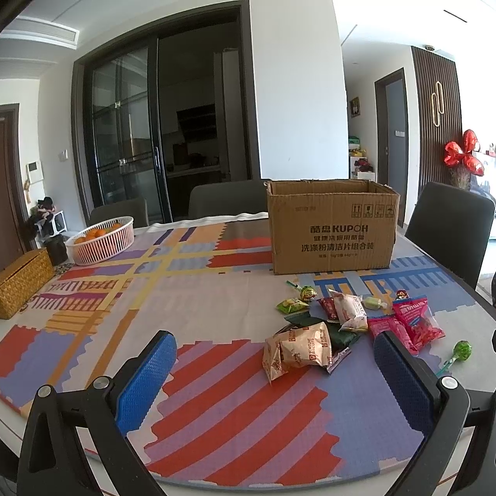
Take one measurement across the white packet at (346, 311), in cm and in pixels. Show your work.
True size ≈ 3.5 cm
Edges: (336, 314), (363, 306)
Size in pixels = √((363 - 336)² + (314 - 306)²) = 28 px
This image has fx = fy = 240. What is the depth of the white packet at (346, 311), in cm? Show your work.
Depth = focal length · true size / size in pixels = 240 · 3.5 / 28 = 30.0 cm
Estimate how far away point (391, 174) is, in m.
3.231
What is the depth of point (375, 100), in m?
2.785
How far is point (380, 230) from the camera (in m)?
0.397
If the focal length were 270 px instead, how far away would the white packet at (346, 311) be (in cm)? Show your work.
Depth = focal length · true size / size in pixels = 270 · 3.5 / 28 = 33.8 cm
